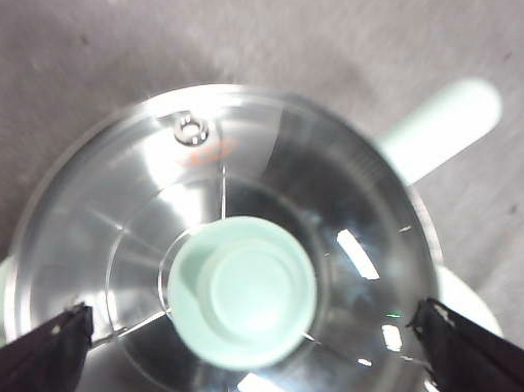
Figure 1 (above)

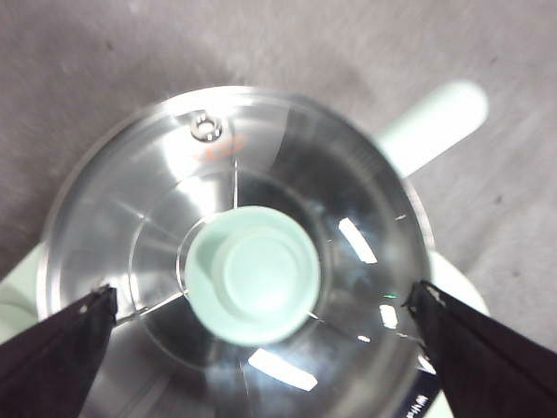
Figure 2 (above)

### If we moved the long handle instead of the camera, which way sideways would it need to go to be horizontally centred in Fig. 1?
left

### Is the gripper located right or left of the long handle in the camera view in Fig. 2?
left

